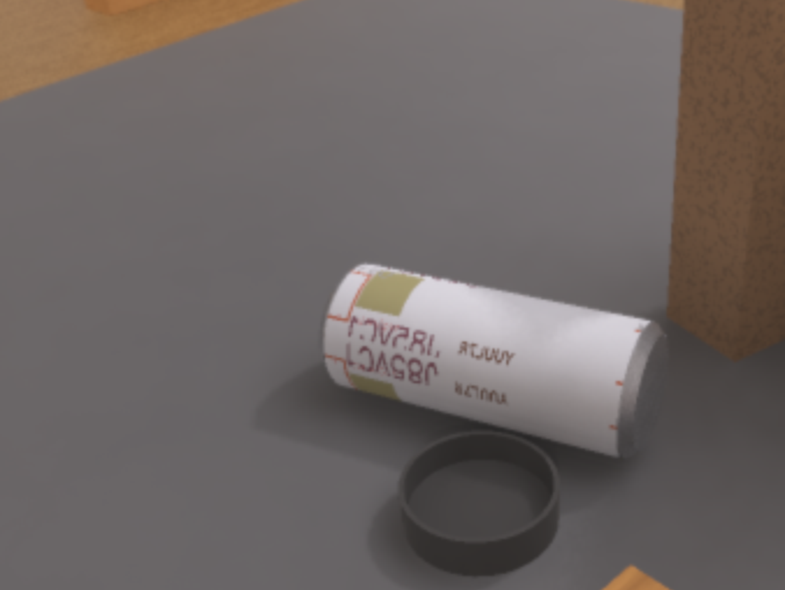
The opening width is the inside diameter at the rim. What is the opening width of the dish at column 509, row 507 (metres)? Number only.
0.054

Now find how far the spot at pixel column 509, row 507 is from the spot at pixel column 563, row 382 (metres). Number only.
0.049

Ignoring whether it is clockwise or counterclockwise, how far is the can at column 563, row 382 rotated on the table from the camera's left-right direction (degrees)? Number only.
29

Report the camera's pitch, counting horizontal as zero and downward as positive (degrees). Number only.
32

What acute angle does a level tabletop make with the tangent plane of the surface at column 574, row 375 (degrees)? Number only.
51

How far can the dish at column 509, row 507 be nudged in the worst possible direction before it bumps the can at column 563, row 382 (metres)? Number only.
0.006

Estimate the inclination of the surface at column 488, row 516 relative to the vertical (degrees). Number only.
90

